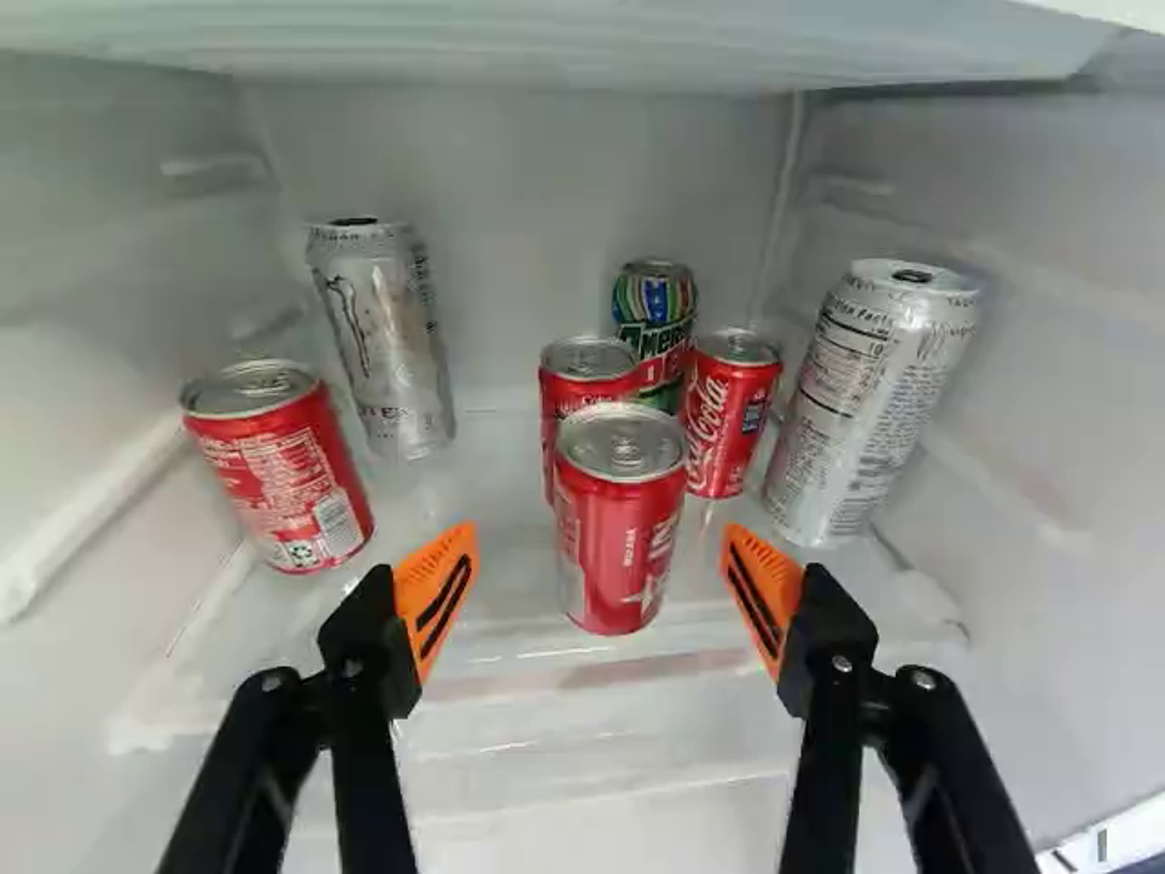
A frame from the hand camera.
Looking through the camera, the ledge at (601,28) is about 10.4 centimetres away.
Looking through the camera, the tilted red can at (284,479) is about 20.1 centimetres away.
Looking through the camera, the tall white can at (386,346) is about 26.5 centimetres away.
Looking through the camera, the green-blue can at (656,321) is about 32.3 centimetres away.
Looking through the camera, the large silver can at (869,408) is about 20.7 centimetres away.
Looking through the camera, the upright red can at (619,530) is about 17.2 centimetres away.
